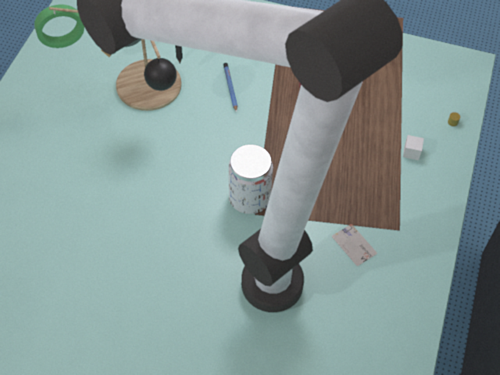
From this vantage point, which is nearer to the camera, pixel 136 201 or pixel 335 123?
pixel 335 123

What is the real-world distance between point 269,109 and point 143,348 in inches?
25.09

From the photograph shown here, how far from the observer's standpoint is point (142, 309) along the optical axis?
1563 mm

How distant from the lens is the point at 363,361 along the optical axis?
151.2 cm

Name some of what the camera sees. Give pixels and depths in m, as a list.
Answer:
- marker (230, 86): 1.869 m
- jar (250, 179): 1.581 m

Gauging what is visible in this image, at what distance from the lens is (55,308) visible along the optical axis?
156.1cm

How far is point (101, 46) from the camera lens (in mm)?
1193

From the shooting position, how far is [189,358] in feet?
4.948

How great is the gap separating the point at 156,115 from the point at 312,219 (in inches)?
17.44

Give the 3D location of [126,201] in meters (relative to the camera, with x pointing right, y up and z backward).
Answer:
(-0.262, -0.029, -1.702)

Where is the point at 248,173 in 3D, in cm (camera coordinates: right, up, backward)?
(-0.4, 2.9, -158.4)

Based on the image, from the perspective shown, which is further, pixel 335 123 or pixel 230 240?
pixel 230 240

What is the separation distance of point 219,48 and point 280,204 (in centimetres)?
31.0

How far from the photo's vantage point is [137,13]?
111.6cm

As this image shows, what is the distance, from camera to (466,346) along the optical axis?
249.3 cm

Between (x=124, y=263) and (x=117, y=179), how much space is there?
20.9 centimetres

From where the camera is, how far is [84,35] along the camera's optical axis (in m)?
1.968

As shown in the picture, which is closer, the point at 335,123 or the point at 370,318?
the point at 335,123
